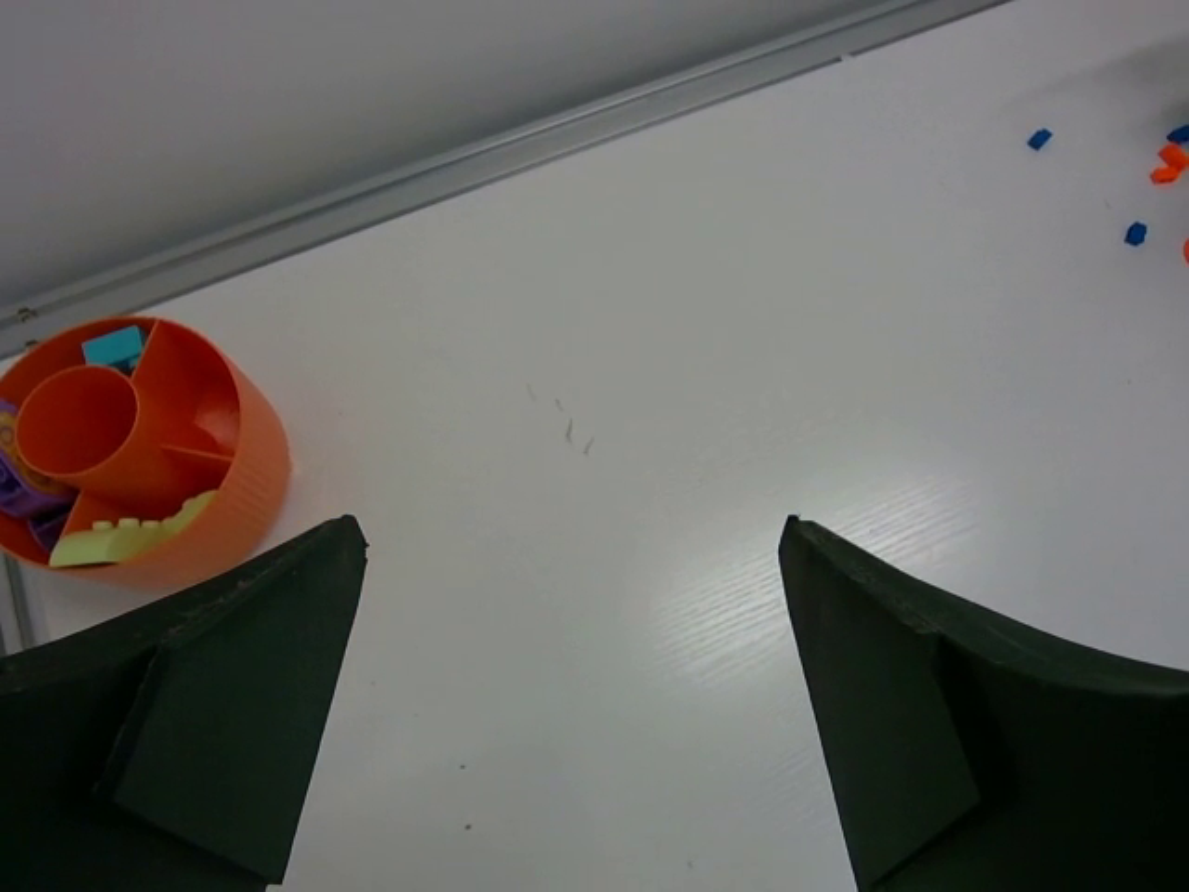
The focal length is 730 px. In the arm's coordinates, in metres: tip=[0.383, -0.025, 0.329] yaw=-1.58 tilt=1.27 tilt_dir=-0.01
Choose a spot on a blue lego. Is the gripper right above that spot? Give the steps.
Blue lego: pixel (117, 348)
Where the gripper would land: (591, 681)
Offset right in the image ~ -0.269 m
Offset up in the image ~ 0.176 m
Image right, in the arm's axes = (cos(yaw), sin(yaw)) = (cos(-1.58), sin(-1.58)) = (-0.009, -1.000)
Image up, in the arm's axes = (-sin(yaw), cos(yaw)) = (1.000, -0.009)
Move = offset right * image right + offset up * image up = -0.269 * (-0.009, -1.000) + 0.176 * (1.000, -0.009) = (0.178, 0.267) m
Target = tip + move = (0.383, -0.025) + (0.178, 0.267) = (0.561, 0.242) m
Distance to move = sqrt(0.178**2 + 0.267**2) = 0.321 m
Lined up (within 0.02 m)? 0.321 >= 0.02, so no
